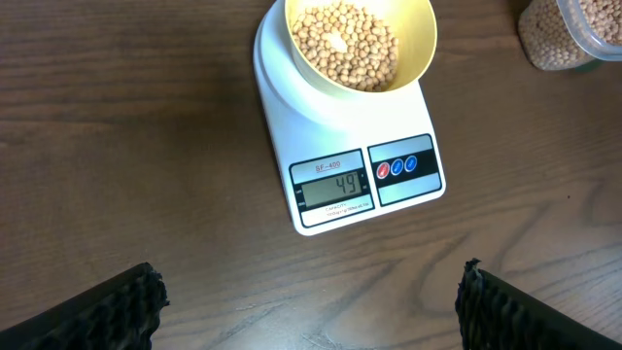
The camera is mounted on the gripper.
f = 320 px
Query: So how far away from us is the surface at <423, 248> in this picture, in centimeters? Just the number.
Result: 30.0
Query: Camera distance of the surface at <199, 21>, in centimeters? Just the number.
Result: 28.9
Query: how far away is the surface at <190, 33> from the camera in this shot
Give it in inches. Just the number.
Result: 11.2
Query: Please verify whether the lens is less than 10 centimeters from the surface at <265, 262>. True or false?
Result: False
